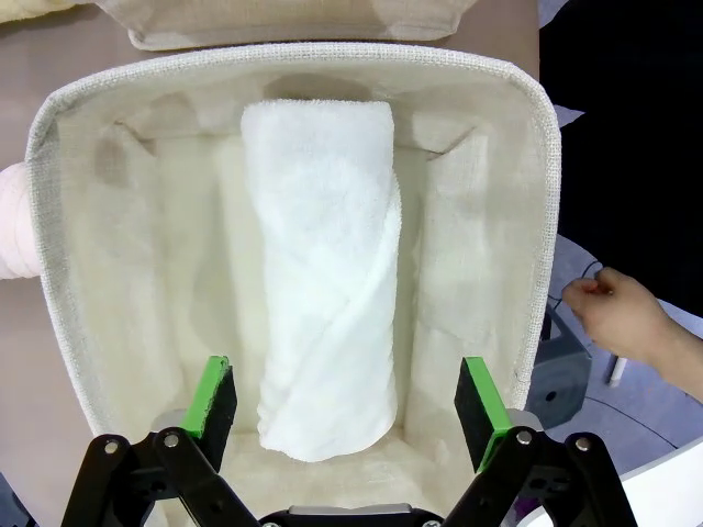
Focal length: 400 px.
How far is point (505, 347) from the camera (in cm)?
20.5
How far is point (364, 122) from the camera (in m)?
0.175
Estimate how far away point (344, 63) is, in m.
0.134
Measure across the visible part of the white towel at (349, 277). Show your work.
Actual size: about 6.7 cm
Edge pixels: (265, 283), (396, 275)
Size in the image = sqrt((396 - 265)^2 + (283 - 275)^2) = 131 px
